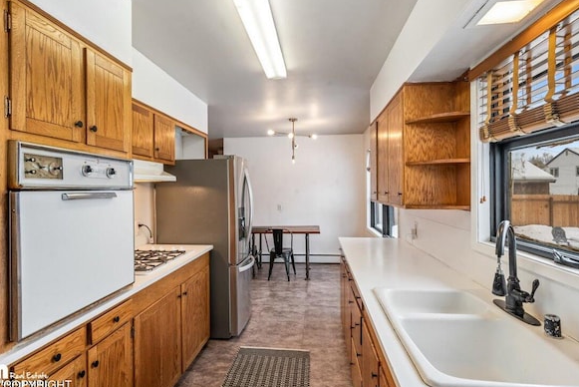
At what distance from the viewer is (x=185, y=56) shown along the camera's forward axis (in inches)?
101

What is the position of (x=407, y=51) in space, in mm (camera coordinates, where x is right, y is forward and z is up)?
(778, 2111, 942)

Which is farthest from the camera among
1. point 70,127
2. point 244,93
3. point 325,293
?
point 325,293

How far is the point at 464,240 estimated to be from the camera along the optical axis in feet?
6.77

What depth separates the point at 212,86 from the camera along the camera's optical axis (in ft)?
10.8

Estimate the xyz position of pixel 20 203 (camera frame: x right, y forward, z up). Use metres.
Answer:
(-0.93, 1.07, -0.04)

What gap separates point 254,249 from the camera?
5513 millimetres

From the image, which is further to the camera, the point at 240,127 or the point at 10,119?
the point at 240,127

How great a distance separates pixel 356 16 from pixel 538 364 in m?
2.00

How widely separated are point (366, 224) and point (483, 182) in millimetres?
4382

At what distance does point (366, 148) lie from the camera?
6154mm

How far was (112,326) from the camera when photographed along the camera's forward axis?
1.57 metres

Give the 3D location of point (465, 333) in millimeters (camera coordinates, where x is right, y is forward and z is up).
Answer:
(759, 1389, -603)

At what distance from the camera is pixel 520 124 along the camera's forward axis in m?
1.45

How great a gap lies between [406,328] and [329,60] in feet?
7.12

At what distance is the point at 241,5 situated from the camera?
1.76 meters

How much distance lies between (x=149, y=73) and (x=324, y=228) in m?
4.48

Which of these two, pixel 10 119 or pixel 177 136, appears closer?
pixel 10 119

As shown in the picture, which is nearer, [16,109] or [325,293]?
[16,109]

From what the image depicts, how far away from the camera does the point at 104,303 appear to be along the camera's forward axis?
150 centimetres

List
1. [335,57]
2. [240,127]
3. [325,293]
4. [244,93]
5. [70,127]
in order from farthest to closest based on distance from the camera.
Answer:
[240,127] → [325,293] → [244,93] → [335,57] → [70,127]

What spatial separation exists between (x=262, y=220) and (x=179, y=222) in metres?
3.40

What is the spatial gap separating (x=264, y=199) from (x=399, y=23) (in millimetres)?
4666
